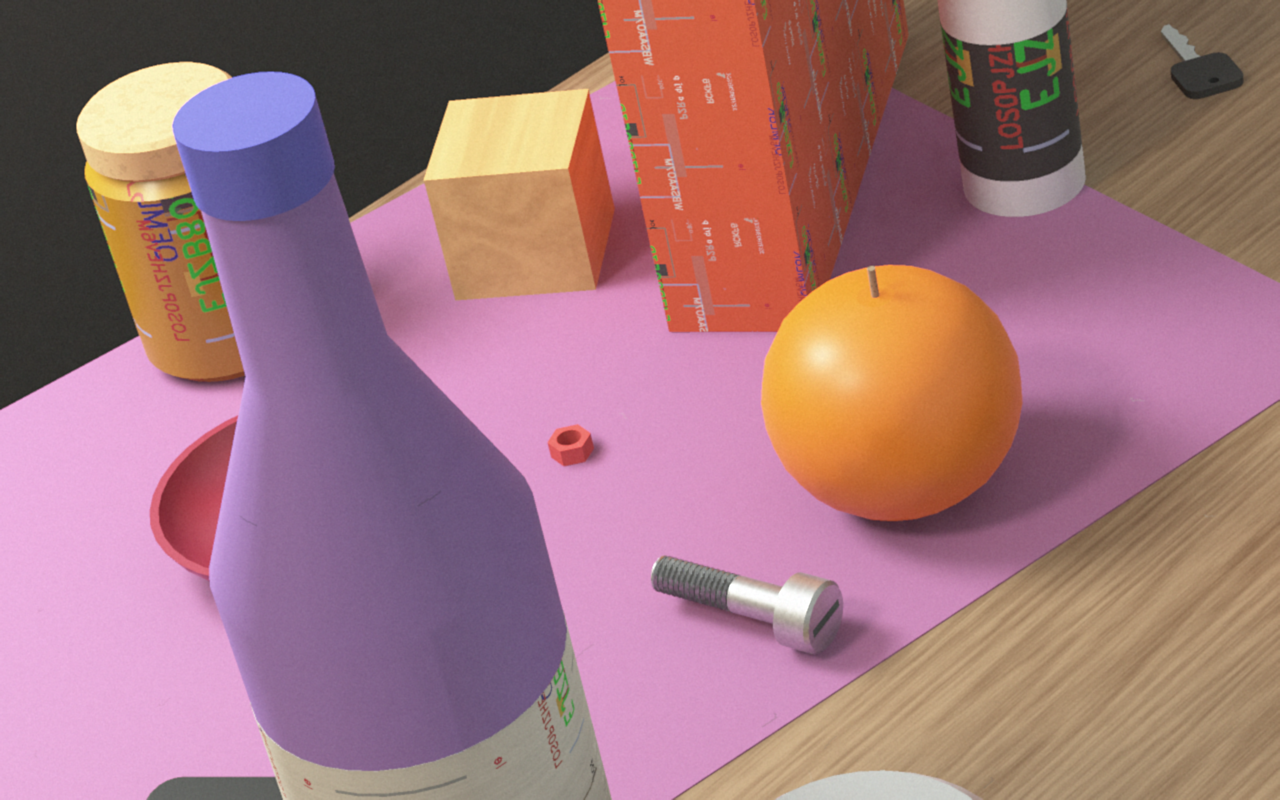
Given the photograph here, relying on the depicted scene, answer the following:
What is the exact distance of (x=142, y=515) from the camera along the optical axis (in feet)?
3.37

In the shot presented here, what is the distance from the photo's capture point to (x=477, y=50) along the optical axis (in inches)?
65.09

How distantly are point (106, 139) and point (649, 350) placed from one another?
19.9 centimetres

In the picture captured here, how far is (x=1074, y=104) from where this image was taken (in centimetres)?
106.3

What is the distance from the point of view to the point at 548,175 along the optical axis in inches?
41.65

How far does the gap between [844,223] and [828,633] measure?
22.2 cm

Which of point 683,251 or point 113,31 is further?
point 113,31

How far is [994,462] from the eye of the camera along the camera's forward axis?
0.93 m

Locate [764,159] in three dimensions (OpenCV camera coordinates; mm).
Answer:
(41, -79, 1001)

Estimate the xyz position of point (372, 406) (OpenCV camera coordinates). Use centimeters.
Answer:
(-5.7, 0.1, 64.9)

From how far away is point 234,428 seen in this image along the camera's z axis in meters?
1.02

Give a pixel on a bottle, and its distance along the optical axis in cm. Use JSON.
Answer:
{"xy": [366, 508], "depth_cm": 65.1}

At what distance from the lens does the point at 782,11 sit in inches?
39.30

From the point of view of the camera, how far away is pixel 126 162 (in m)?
1.02

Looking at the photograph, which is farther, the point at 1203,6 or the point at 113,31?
the point at 113,31

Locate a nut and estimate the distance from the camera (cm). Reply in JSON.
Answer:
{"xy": [570, 445], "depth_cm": 100.3}

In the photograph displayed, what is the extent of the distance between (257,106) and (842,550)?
370 mm

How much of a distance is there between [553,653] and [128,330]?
2.947 ft

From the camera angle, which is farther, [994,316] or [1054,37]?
[1054,37]
